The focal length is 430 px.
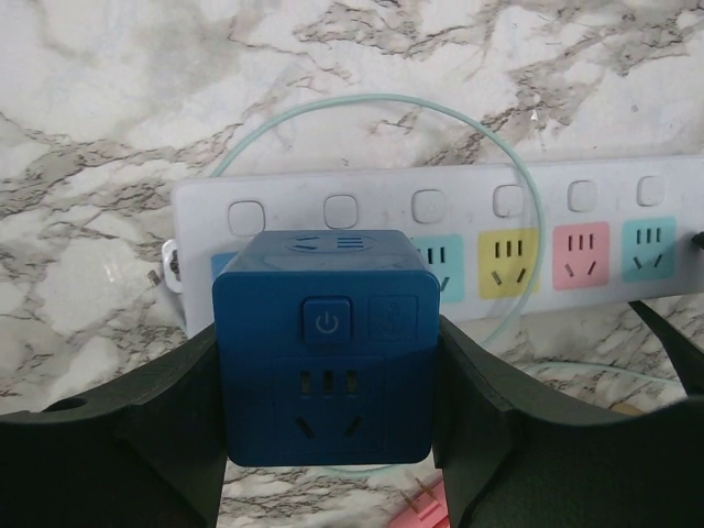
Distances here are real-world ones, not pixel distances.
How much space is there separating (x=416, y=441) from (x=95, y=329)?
0.573ft

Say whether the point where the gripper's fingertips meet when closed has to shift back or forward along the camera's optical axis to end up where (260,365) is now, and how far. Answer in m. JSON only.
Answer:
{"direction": "back", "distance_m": 0.035}

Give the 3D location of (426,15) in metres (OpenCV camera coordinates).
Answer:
(0.037, -0.132, 0.223)

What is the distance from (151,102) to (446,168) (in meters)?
0.144

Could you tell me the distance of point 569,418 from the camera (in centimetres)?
6.4

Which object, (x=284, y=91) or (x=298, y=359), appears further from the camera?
(x=284, y=91)

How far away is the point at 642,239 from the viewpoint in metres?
0.231

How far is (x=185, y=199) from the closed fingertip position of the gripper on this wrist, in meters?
0.090

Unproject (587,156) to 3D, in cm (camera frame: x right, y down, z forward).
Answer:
(13.7, -6.6, 25.2)

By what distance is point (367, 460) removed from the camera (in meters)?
0.121

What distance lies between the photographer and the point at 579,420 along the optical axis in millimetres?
63

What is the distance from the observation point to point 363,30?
0.218 m

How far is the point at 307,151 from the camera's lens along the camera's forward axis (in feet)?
0.724

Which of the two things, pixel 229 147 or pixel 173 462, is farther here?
pixel 229 147

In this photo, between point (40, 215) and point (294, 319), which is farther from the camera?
point (40, 215)

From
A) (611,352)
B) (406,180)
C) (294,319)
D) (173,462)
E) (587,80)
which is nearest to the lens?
(173,462)

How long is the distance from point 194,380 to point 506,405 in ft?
0.218

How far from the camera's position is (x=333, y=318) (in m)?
0.111

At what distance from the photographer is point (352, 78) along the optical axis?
220mm

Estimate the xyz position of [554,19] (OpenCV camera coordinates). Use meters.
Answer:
(0.110, -0.139, 0.236)

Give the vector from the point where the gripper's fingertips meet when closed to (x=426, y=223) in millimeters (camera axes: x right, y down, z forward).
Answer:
(40, -40, 57)

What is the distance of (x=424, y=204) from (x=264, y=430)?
12.8cm

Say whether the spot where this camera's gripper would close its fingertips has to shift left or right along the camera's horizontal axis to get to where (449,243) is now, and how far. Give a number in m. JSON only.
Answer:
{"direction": "right", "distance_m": 0.052}

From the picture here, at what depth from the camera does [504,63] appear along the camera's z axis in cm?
23.4

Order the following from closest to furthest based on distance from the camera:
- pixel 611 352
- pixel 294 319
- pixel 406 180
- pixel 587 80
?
1. pixel 294 319
2. pixel 406 180
3. pixel 587 80
4. pixel 611 352

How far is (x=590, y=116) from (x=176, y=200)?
0.230 metres

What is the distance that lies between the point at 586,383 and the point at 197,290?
24.1 centimetres
